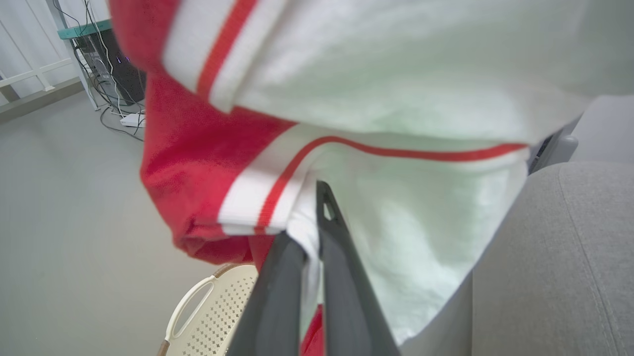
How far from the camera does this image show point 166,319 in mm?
525

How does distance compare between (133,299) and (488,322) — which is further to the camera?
(133,299)

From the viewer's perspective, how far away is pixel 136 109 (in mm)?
1523

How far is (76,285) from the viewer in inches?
23.67

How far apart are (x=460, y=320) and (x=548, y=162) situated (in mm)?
433

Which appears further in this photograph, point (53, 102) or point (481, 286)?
point (53, 102)

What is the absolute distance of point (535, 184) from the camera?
333mm

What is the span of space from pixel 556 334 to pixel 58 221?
125.4 centimetres

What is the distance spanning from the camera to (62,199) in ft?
2.917

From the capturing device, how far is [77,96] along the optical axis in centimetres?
193.8

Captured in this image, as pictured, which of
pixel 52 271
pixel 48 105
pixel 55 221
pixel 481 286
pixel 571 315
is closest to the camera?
pixel 571 315

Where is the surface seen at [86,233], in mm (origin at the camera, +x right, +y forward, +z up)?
(-727, 740, -180)

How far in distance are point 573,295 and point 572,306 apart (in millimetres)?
10

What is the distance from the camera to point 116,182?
93.4 cm

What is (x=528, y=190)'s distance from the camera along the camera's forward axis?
0.337 m

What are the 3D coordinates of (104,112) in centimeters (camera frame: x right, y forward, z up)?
(-139.4, 155.2, 43.1)

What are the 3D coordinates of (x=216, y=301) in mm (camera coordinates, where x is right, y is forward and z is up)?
(-183, 444, -233)

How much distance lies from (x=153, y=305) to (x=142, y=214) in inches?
13.74

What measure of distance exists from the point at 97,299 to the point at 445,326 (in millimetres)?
804

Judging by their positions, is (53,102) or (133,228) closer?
(133,228)

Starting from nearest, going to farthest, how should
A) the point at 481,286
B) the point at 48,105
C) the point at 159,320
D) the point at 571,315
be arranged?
the point at 571,315, the point at 481,286, the point at 159,320, the point at 48,105

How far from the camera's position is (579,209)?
25.5 centimetres

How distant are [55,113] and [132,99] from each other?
66.5cm
